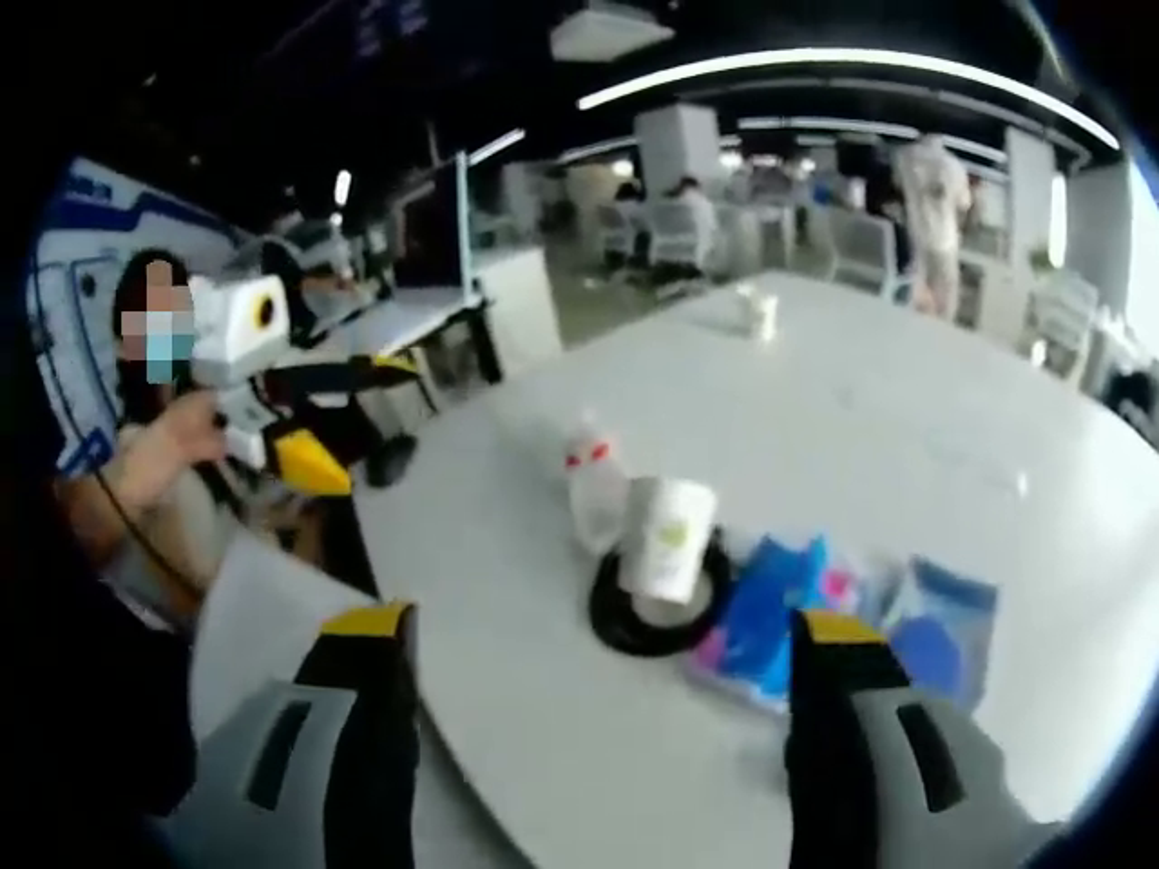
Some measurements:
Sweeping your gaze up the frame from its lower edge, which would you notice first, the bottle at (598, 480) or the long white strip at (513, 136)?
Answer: the bottle
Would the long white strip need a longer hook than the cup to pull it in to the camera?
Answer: yes
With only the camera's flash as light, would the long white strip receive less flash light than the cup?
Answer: yes
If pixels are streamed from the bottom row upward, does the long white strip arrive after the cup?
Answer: yes
